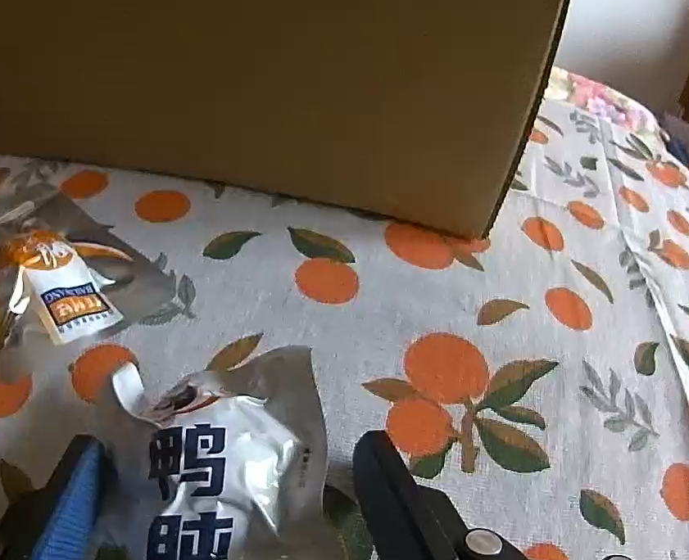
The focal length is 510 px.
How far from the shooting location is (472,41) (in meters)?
0.14

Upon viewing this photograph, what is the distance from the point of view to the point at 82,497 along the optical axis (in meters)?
0.08

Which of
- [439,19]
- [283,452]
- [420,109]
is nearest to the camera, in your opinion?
[283,452]

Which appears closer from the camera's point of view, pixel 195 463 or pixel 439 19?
pixel 195 463

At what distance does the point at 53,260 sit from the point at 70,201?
0.04m

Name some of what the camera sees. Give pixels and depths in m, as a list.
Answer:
- orange-print tablecloth [570, 430]: 0.141 m
- cardboard box [218, 45]: 0.148 m

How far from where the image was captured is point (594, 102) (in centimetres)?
103.9

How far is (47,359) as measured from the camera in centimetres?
12.8

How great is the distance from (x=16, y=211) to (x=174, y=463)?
0.12 metres

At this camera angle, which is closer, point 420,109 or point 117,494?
point 117,494

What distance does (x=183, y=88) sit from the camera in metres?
0.16

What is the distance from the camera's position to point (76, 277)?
139mm

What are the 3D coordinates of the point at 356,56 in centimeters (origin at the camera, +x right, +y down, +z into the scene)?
(0.7, -6.9, 14.7)

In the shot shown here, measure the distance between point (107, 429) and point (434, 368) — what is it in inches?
3.71

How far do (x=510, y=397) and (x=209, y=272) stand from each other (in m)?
0.10

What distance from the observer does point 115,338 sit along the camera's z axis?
0.14 metres

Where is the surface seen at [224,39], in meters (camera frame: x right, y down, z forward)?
(-0.035, -0.079, 0.147)

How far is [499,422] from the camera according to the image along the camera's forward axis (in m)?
0.14
